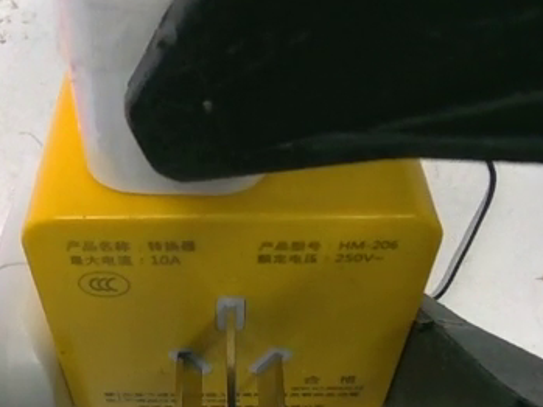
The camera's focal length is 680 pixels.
In this image, the depth of the yellow cube socket at (231, 274) is roughly 3.9 inches.
The image puts the spot at pixel (296, 241) at a depth of 3.8 inches.
When the spot at pixel (285, 378) and the spot at pixel (66, 190) are compared by camera distance, the farther is the spot at pixel (285, 378).
